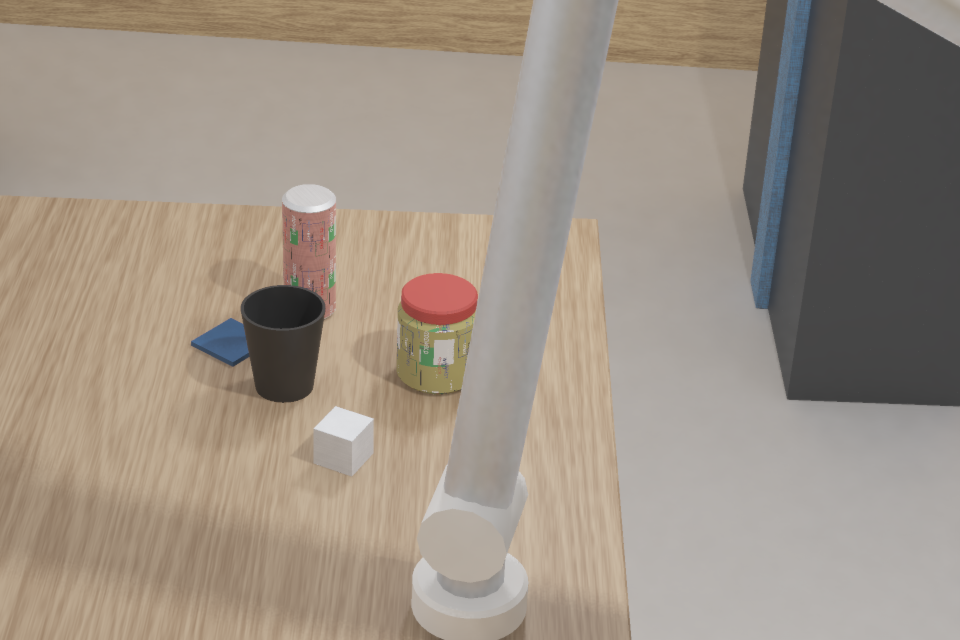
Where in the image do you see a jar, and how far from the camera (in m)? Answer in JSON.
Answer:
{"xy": [435, 332], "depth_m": 1.837}

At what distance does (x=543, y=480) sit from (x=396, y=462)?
0.135m

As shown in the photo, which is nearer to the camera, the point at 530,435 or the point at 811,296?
the point at 530,435

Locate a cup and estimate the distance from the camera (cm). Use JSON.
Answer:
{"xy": [283, 340], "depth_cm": 181.0}

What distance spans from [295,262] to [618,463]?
1279 mm

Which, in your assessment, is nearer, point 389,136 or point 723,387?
point 723,387

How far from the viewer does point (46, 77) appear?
4194 mm

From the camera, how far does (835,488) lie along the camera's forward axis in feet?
10.133

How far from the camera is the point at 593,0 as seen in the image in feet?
4.231

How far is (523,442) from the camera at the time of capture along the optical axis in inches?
59.82

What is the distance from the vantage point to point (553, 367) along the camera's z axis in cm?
192.9

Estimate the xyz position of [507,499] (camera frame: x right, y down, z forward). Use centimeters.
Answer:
(2.2, 14.1, 154.0)

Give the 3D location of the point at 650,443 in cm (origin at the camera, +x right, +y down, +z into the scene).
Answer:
(27.5, 19.9, 316.9)

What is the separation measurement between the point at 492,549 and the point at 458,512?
0.042 m

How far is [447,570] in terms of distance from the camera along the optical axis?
1.557 meters

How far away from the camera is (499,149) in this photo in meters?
4.000

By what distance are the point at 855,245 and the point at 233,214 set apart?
1.298 metres

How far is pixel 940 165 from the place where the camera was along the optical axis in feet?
9.978

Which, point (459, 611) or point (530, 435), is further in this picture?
point (530, 435)
